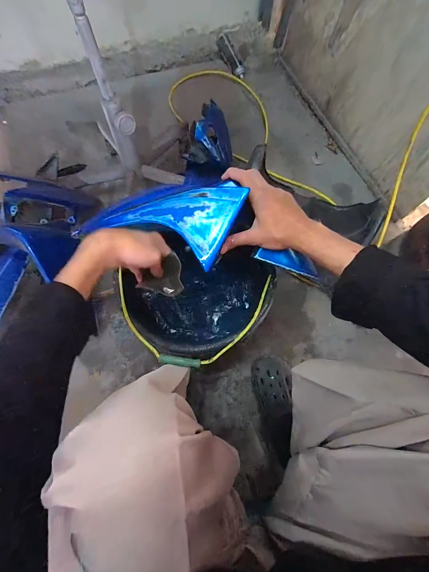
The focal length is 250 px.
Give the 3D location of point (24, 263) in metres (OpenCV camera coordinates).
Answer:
(-0.470, -0.055, 0.612)

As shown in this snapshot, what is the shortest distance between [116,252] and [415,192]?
89.7 cm

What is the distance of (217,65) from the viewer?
3.807 feet

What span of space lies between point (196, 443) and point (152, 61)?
162.1 cm

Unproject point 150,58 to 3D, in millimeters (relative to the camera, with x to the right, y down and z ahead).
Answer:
(-315, -1110, 1208)

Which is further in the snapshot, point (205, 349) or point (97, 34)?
point (97, 34)

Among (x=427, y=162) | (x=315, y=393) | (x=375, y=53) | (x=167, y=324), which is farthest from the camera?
(x=375, y=53)

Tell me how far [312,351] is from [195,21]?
5.008 feet

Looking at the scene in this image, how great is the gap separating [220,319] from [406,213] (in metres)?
0.727

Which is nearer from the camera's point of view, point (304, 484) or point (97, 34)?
point (304, 484)

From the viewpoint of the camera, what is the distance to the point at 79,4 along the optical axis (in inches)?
18.42

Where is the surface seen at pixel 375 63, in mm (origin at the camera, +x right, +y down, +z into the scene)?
(506, -698, 775)

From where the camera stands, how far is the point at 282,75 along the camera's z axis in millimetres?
1160

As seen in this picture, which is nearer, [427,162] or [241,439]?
[241,439]

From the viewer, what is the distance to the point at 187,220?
1.266ft

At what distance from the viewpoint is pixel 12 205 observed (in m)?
0.520

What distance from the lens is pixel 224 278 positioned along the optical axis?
0.631 metres

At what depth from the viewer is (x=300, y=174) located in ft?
3.174

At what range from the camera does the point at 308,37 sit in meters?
0.993

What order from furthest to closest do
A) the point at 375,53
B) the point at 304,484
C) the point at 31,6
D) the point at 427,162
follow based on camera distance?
1. the point at 31,6
2. the point at 375,53
3. the point at 427,162
4. the point at 304,484

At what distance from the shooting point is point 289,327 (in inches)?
28.59

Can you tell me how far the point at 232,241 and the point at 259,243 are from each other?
0.044 m

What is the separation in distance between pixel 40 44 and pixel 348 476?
1769 millimetres
